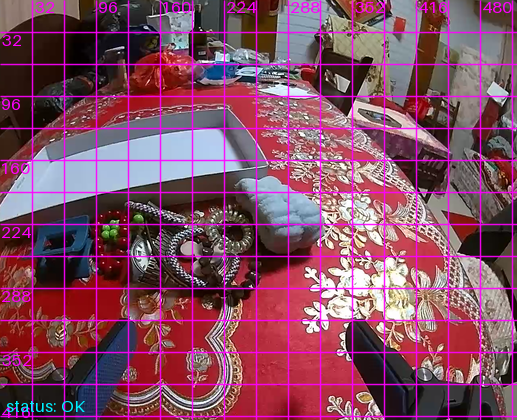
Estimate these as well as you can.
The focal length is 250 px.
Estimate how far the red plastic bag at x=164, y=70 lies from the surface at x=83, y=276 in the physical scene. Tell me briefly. 70.3 centimeters or so.
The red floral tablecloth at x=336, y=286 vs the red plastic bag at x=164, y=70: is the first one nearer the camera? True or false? true
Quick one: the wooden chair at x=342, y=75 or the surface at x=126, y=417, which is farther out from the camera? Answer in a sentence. I'd go with the wooden chair at x=342, y=75.
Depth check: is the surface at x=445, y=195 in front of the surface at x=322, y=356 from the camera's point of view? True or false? false
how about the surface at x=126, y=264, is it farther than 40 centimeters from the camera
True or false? false
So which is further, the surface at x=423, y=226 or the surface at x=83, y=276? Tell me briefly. The surface at x=423, y=226, by depth.
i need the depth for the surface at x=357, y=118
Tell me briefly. Roughly 166.7 centimeters from the viewpoint.
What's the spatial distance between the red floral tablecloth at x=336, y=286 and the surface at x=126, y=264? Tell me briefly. Looks like 17.4 centimeters.
